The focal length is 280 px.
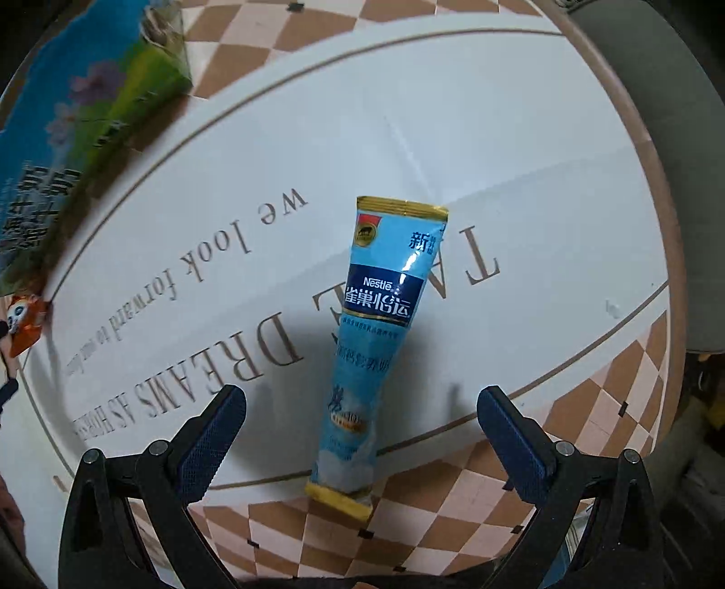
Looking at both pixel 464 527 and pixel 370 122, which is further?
pixel 464 527

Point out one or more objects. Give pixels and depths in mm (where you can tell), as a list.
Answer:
- light blue Nestle sachet (376, 340): 116 mm
- orange packet (25, 322)
- grey chair (671, 136)
- round table (521, 136): 115 mm

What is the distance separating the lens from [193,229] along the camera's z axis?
0.131 m

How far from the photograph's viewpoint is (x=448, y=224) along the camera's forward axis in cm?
12.6

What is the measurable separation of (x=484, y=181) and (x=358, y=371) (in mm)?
111

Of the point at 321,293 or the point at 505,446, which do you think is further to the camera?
the point at 321,293

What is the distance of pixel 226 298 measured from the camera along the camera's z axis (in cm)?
13.7

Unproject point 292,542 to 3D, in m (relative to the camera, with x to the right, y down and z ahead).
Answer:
(-0.056, 0.194, 0.167)

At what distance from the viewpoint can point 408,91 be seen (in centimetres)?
11.4

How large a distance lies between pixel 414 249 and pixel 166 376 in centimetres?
16.7

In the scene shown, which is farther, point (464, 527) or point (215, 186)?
point (464, 527)

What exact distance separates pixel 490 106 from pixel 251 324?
0.583 ft

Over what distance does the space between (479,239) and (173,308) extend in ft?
0.566

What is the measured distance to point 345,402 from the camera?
12.2 centimetres

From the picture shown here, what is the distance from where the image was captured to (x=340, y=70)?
113mm

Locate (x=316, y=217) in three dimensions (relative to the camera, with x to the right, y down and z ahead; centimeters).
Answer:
(-2.1, -4.4, 12.8)

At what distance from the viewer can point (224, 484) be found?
0.522ft

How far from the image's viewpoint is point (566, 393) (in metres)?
0.138
